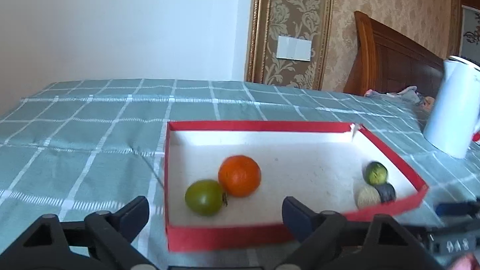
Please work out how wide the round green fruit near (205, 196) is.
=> About 3.3 centimeters.
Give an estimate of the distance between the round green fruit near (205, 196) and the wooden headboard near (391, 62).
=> About 144.4 centimeters.
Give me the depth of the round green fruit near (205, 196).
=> About 20.6 centimeters.
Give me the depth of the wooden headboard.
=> About 110.5 centimeters.
